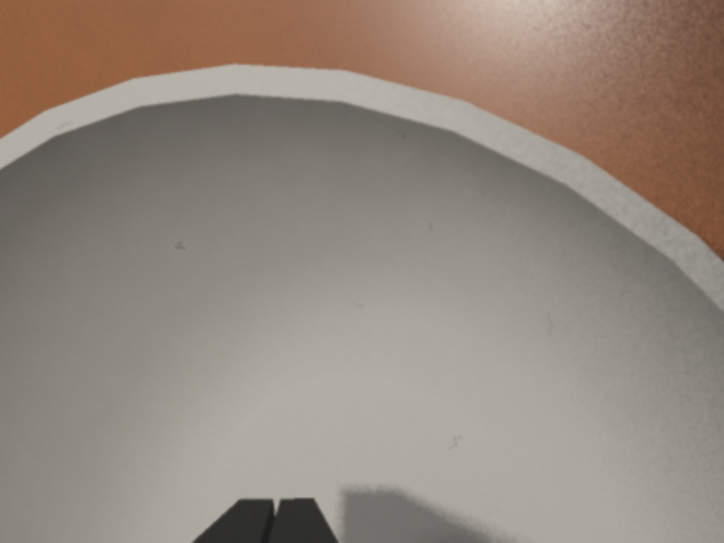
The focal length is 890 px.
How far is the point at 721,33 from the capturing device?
0.377 ft

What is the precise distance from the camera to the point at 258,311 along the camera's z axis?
5.36 inches

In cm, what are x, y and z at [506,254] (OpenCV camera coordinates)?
(1.8, -0.2, 11.1)

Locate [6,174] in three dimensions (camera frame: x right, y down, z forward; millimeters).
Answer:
(-42, -12, 107)

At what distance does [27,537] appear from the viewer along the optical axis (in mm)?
146

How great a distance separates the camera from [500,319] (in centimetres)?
12.1

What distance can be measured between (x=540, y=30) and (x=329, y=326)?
2.06 inches

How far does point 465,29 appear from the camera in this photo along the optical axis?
12.6 cm

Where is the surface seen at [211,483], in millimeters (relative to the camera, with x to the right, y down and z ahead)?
(-25, 35, 146)

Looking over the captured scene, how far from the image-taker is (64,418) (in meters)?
0.14

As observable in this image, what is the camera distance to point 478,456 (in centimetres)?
13.0

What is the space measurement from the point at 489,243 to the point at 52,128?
5.4 cm

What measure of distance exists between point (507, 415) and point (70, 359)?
67mm

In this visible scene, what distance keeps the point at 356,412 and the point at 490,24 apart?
6.0 cm

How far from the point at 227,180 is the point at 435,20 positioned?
0.04 m

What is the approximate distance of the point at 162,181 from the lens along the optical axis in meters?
0.12

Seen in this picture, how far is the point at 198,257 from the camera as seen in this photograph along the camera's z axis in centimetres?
12.9
